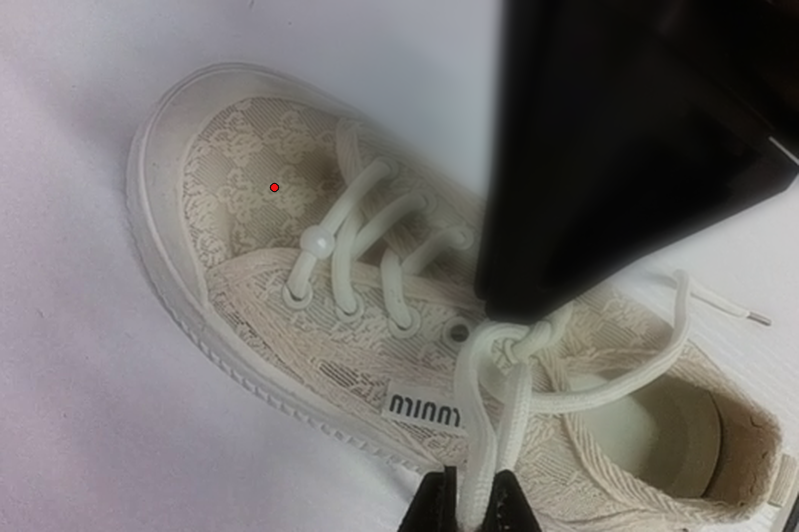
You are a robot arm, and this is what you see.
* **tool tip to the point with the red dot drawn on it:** 0.114 meters
